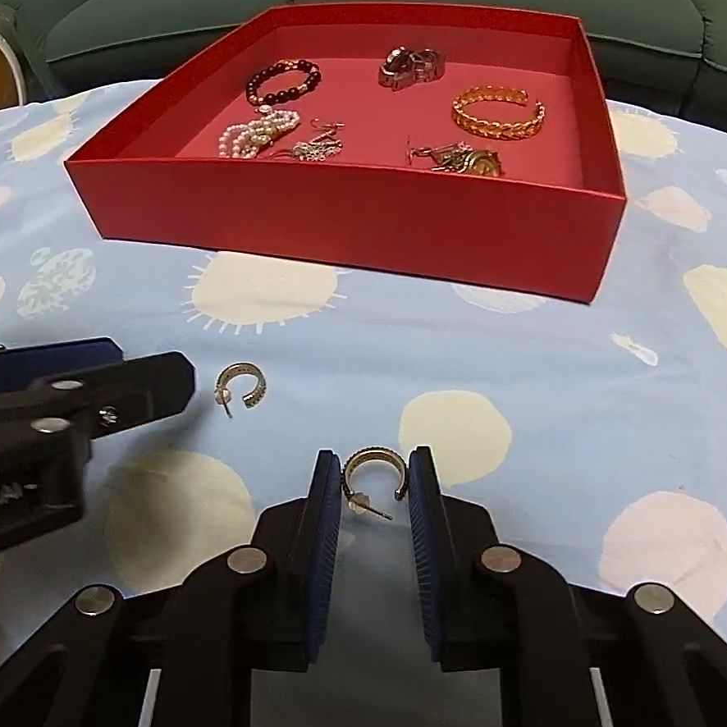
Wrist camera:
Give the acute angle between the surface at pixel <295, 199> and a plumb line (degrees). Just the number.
1
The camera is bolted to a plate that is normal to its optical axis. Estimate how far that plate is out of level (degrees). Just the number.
36
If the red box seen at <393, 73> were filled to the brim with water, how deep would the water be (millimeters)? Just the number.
48
